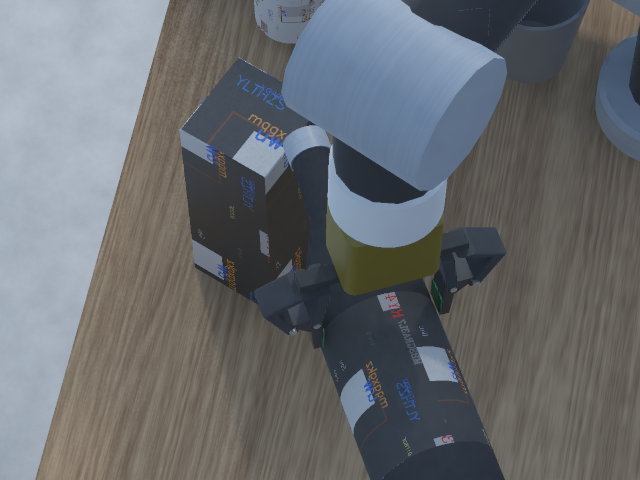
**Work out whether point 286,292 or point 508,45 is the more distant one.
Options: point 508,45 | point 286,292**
point 508,45

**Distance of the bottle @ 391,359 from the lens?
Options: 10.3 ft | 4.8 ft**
4.8 ft

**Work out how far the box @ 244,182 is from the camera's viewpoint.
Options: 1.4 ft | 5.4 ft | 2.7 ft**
5.4 ft

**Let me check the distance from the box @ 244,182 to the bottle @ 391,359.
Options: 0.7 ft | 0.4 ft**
0.7 ft

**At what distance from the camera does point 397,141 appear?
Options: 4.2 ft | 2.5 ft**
4.2 ft

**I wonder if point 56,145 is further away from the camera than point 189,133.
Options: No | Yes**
Yes

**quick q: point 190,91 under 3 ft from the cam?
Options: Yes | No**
No

